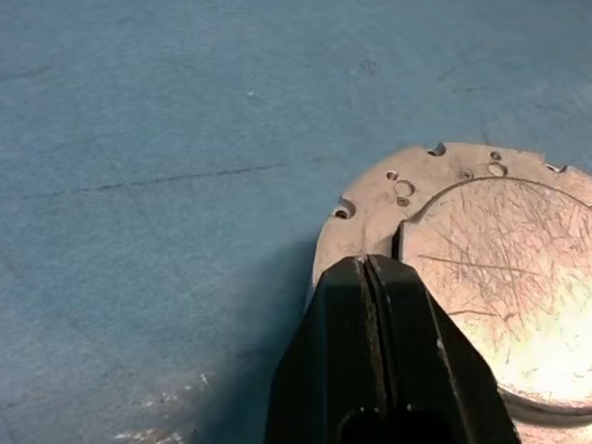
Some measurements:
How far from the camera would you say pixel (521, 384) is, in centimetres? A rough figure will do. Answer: I'd estimate 9 centimetres.
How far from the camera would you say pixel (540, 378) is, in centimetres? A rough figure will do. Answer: Around 9 centimetres.
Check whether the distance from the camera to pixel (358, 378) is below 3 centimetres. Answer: no
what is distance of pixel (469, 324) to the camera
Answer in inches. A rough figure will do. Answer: The depth is 4 inches.
